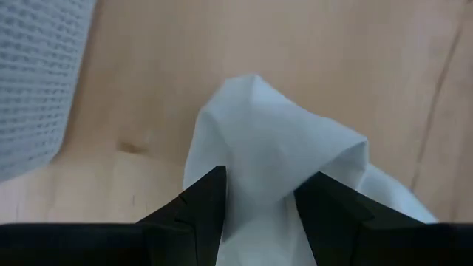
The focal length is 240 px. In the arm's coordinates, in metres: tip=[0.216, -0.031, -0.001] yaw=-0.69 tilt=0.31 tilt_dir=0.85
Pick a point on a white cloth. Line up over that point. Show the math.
White cloth: at (275, 143)
Where the gripper would land: (260, 177)
Error right in the picture: about 0.004 m
Error up in the picture: about 0.017 m
Picture right, in the arm's axes = (cos(yaw), sin(yaw)) = (cos(-0.69), sin(-0.69)) = (0.771, -0.637)
Picture up, in the arm's axes = (-sin(yaw), cos(yaw)) = (0.637, 0.771)
Move = error right * picture right + error up * picture up = 0.004 * (0.771, -0.637) + 0.017 * (0.637, 0.771) = (0.014, 0.011) m
Target = tip + move = (0.216, -0.031) + (0.014, 0.011) = (0.230, -0.020) m
Length of the move = sqrt(0.014^2 + 0.011^2) = 0.018 m
Already lined up (within 0.02 m)? 0.018 < 0.02, so yes
